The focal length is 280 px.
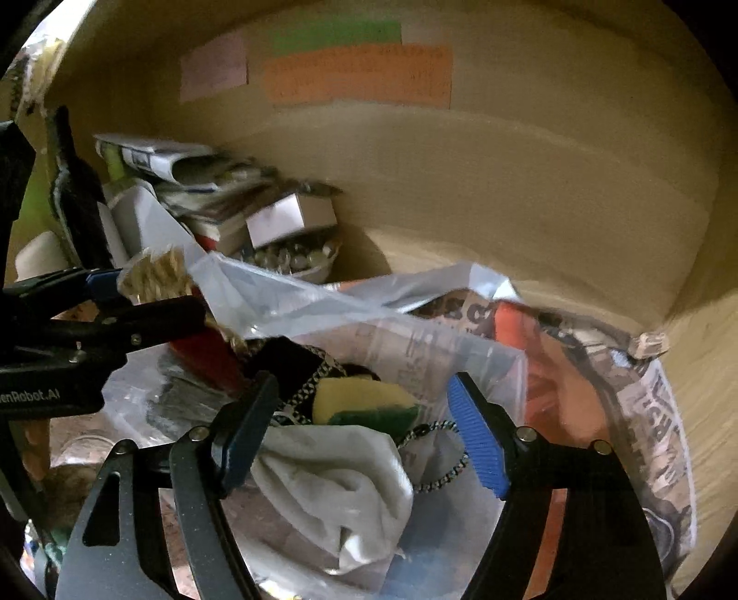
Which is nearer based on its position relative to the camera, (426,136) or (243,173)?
(426,136)

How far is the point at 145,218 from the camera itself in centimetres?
23.4

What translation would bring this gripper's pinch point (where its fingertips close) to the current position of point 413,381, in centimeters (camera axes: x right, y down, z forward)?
(4.1, 2.5, 9.5)

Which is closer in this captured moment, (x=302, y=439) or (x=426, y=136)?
(x=302, y=439)

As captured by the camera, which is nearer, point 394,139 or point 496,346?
point 496,346

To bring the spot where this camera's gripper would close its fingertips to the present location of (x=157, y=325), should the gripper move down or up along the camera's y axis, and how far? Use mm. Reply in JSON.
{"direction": "up", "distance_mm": 28}

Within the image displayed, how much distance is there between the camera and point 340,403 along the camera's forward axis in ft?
0.495

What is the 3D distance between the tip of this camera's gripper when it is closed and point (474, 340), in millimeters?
77

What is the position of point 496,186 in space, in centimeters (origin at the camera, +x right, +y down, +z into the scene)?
(12.7, -11.2, 22.9)

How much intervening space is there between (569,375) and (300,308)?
0.907 ft

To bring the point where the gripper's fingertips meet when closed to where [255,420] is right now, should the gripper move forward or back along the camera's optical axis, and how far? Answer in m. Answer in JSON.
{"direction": "back", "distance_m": 0.044}

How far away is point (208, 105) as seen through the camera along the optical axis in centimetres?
27.9

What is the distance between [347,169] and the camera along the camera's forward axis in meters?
0.281

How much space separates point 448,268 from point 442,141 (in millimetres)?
125

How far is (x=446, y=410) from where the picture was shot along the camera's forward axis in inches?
8.04

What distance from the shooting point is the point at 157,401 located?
5.54 inches

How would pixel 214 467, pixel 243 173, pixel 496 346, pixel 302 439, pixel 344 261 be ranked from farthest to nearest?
1. pixel 344 261
2. pixel 243 173
3. pixel 496 346
4. pixel 302 439
5. pixel 214 467

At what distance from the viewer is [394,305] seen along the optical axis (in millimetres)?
287

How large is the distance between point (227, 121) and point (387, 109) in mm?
220

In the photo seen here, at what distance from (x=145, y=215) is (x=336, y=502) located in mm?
318

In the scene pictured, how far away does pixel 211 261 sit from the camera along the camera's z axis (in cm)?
21.8

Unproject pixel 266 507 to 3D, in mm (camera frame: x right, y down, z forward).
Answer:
(-59, 125, 138)

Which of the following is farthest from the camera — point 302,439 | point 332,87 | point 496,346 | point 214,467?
point 332,87

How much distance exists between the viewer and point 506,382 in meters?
0.157

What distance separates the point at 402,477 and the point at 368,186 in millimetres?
269

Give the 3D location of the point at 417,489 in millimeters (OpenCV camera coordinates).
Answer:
(36, 119, 154)

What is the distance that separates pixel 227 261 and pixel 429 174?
0.202 metres
